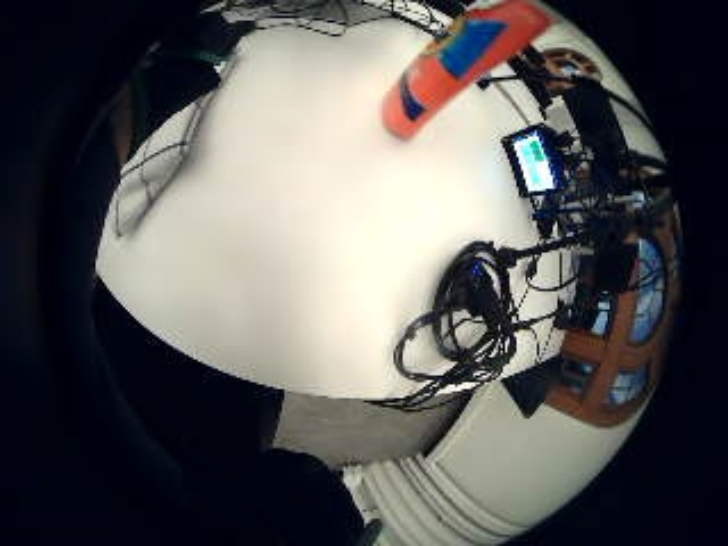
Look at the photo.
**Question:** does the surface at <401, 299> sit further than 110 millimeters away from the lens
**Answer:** yes

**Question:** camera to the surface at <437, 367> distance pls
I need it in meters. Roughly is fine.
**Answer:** That's 0.20 meters.

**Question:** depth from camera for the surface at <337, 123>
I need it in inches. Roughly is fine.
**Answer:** Depth: 6 inches.

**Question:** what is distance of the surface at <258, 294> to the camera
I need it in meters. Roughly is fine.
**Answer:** Depth: 0.13 meters.

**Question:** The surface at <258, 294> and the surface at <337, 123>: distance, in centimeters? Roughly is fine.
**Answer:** approx 18 centimeters

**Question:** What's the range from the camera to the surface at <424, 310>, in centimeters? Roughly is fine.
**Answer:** Maybe 18 centimeters.

